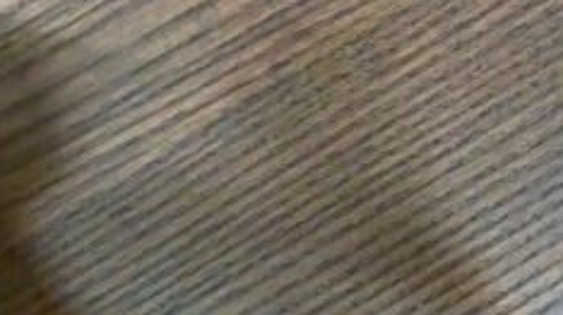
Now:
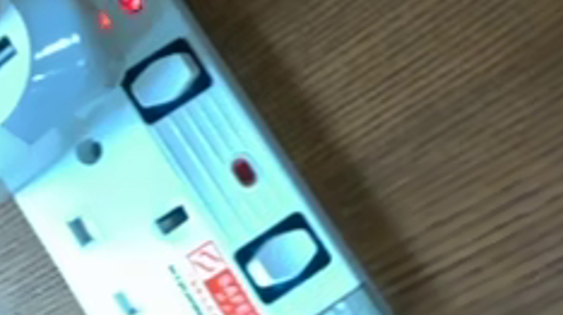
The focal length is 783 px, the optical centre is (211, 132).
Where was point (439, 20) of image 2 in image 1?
[362, 274]
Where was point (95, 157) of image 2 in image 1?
out of view
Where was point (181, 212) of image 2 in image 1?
out of view
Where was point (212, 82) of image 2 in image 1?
out of view
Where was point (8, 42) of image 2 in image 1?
out of view
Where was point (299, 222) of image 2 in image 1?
out of view
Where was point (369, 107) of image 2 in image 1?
out of view
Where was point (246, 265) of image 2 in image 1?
out of view
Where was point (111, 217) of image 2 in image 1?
out of view
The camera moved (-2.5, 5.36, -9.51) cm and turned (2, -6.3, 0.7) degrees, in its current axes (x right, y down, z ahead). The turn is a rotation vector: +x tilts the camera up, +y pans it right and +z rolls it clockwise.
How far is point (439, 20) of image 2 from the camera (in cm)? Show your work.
In image 1: (362, 274)
Lens distortion: small
Corrected for the turn = (362, 274) rotated by (-2, 6.3, -0.7) degrees = (457, 304)
Parallax in y = 304 - 20 = 284 px
Pixels from centre = 304 - 132 = 172 px
Depth = (focal length * move down - pixels from centre * move ahead) / parallax = (783 * 5.36 - 172 * (-9.51)) / 284 = (4196.88 - (-1635.72)) / 284 = 5832.6 / 284 = 20.5 cm
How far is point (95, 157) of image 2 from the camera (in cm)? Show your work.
In image 1: out of view, so can't triangulate
Estimated depth: about 21.0 cm
